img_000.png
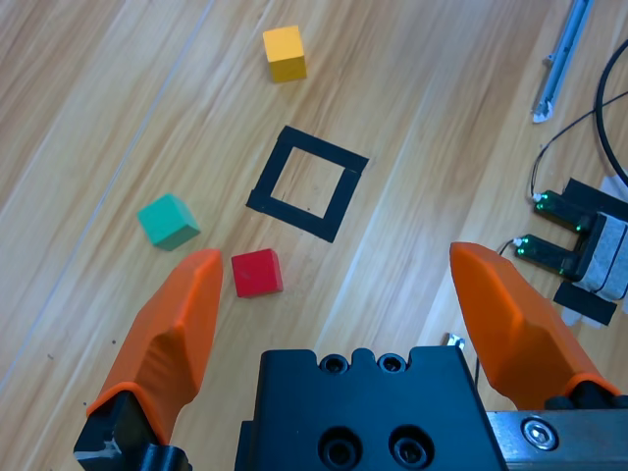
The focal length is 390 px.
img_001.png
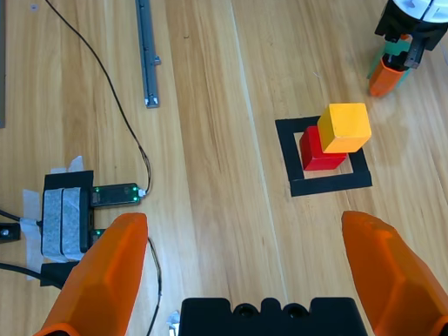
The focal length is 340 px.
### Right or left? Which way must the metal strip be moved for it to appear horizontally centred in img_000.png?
Left.

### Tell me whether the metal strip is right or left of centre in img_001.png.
Left.

